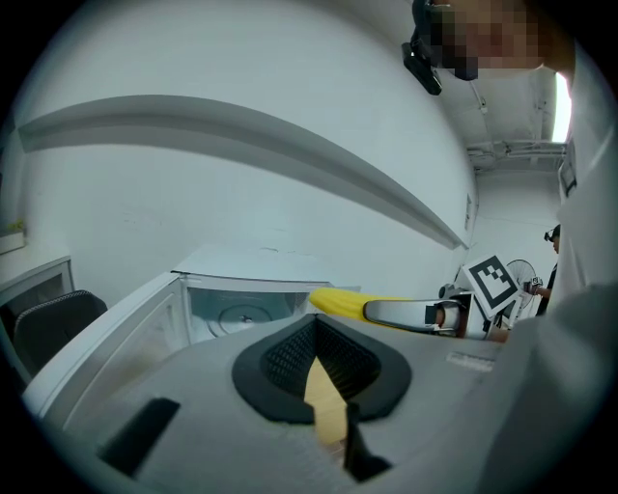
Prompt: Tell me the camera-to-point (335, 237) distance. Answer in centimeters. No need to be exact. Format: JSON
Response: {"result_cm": 80}

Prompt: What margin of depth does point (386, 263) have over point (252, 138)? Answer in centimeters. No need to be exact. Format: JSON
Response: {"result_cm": 48}

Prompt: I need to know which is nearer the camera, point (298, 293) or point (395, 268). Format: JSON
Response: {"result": "point (298, 293)"}

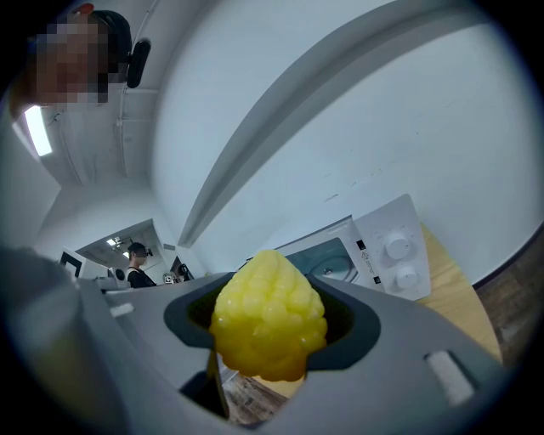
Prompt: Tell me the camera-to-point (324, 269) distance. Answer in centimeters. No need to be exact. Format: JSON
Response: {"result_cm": 45}

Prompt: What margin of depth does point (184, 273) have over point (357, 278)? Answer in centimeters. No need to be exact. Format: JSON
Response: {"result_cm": 161}

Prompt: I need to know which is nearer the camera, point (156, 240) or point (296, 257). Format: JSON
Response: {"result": "point (296, 257)"}

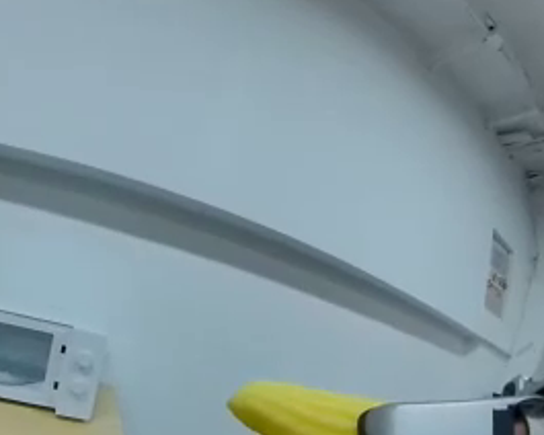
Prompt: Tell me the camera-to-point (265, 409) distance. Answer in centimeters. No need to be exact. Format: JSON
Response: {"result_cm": 17}

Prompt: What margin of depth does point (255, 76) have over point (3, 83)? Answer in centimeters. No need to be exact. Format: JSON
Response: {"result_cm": 53}

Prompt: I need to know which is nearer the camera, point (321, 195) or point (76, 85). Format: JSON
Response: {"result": "point (76, 85)"}

